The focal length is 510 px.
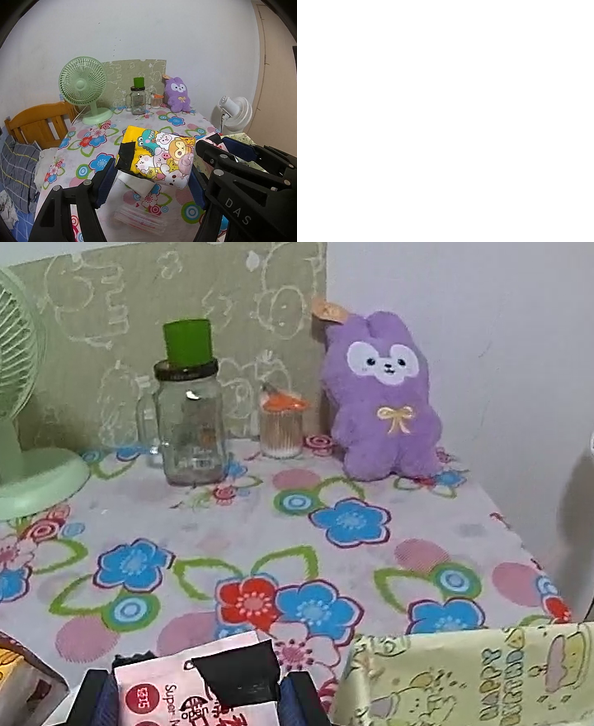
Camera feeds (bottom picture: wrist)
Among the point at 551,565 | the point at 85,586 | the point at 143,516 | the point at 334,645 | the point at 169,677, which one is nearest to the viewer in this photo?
the point at 169,677

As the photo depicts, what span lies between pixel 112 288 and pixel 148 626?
45.2 centimetres

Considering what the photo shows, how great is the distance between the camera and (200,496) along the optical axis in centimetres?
56.4

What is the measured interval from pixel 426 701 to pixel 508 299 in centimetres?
62.1

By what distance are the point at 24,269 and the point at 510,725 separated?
0.715 meters

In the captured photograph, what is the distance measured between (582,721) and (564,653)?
0.078 metres

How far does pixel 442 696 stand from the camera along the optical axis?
0.248 meters

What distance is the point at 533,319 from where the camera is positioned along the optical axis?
0.686m

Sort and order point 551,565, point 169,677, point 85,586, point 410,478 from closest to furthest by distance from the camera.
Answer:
point 169,677
point 85,586
point 410,478
point 551,565

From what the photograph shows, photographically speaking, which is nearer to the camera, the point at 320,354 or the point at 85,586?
the point at 85,586

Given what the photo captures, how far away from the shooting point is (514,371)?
0.720 meters

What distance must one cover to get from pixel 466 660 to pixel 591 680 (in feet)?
0.323

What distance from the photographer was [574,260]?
0.646 metres

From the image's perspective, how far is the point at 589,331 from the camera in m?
0.699

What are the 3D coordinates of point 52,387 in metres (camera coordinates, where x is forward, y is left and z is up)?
(0.647, 0.335, 0.144)

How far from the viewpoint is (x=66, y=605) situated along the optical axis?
39.4cm

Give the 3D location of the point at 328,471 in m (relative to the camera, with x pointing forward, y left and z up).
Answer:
(0.622, -0.039, 0.016)

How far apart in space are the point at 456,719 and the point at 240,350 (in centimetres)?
53.8

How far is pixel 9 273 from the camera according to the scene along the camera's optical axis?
1.310ft

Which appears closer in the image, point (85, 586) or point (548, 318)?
point (85, 586)

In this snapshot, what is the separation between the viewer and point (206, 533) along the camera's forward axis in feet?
1.631

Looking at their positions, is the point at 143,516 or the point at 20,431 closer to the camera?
the point at 143,516

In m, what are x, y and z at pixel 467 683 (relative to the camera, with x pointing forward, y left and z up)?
(0.245, -0.094, -0.100)
